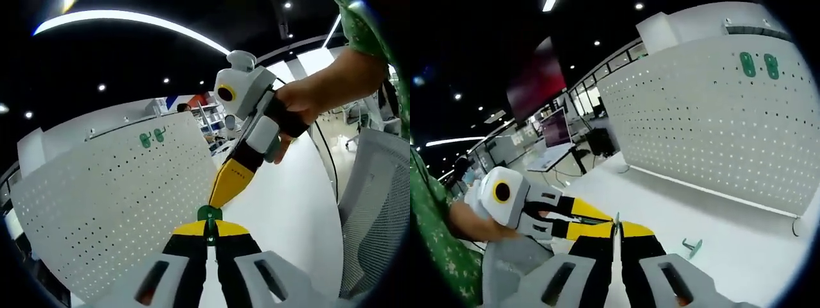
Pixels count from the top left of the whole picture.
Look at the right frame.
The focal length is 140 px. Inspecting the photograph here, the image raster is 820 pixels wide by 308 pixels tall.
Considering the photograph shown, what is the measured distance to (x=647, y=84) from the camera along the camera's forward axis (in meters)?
0.299

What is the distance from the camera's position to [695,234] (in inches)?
8.94

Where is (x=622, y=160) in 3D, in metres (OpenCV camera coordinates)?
(0.025, 0.010, 0.659)

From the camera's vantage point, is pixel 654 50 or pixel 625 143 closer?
pixel 625 143

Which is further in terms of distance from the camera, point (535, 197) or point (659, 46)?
point (659, 46)

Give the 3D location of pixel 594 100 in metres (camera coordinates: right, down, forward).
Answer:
(-1.014, -2.558, 5.511)

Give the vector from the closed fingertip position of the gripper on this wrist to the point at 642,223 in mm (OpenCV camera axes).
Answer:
(54, 109, 188)

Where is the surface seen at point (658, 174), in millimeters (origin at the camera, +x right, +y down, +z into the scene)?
(144, 54, 460)

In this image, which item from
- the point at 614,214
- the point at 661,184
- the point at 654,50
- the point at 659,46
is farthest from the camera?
the point at 654,50

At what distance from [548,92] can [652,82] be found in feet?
1.832

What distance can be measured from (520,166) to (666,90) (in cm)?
603.8

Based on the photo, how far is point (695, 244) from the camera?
208 mm

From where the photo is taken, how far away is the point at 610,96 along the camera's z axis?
1.418 ft

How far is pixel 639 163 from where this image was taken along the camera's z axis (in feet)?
1.691

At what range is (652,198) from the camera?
1.247ft

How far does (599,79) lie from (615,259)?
5.507 m

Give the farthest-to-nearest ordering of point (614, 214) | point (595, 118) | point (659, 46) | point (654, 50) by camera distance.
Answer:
point (595, 118) → point (654, 50) → point (659, 46) → point (614, 214)

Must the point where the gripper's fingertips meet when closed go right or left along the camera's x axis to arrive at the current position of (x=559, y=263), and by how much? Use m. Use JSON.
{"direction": "left", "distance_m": 0.039}

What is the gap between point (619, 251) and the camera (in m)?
0.258

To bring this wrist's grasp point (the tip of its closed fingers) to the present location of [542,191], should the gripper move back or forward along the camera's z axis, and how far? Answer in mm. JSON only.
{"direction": "forward", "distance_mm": 27}

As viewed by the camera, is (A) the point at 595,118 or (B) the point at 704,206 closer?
(B) the point at 704,206

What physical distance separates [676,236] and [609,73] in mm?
5014

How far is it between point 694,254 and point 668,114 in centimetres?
32.2

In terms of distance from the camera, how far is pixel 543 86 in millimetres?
570

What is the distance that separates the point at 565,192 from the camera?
570 mm

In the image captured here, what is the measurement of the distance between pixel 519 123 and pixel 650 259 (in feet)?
3.576

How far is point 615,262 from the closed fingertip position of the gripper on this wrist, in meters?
0.205
